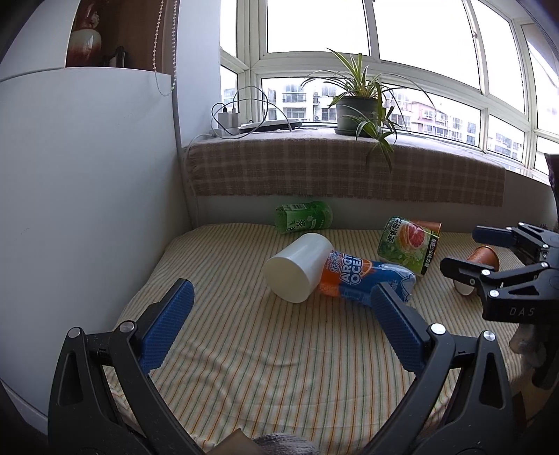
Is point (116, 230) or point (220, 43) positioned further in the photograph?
point (220, 43)

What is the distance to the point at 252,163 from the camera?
0.47 metres

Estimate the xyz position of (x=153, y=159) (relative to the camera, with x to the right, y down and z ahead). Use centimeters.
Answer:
(-27.2, -13.4, 39.2)

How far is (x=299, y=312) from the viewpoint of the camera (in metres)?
0.27

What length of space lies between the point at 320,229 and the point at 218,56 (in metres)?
0.69

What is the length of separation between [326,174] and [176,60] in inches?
18.27

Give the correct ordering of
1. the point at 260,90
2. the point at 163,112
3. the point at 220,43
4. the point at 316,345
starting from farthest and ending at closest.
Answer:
the point at 260,90
the point at 220,43
the point at 163,112
the point at 316,345

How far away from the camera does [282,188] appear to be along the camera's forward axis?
48.9cm

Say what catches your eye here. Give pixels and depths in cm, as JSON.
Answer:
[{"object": "striped mattress", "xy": [266, 357], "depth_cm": 20.9}, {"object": "Arctic Ocean bottle", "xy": [363, 280], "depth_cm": 24.5}]

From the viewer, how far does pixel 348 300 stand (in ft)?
0.93

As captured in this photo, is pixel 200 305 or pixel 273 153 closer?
pixel 200 305

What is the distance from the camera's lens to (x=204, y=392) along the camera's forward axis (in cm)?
16.1

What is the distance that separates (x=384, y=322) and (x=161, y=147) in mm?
507

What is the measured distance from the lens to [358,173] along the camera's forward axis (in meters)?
0.45

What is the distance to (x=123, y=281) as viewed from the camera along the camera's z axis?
30.8cm

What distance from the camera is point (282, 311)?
0.27m

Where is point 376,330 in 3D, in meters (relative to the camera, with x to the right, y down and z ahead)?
(0.122, 0.138, 0.229)

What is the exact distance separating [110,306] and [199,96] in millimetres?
574
